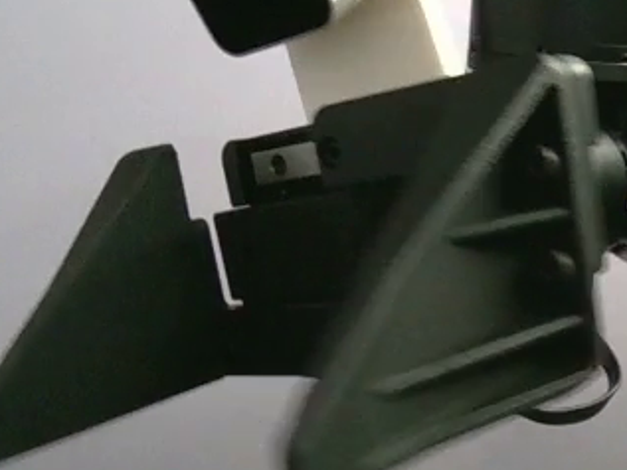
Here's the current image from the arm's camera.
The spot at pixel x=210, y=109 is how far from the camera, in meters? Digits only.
0.782
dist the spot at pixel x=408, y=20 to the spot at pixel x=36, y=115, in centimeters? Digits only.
65.2
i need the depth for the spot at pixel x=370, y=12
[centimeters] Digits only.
21.8
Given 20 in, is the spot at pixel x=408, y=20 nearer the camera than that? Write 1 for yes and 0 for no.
1
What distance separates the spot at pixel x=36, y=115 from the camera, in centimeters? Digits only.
81.1
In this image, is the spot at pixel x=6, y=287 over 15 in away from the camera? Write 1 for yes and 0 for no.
1
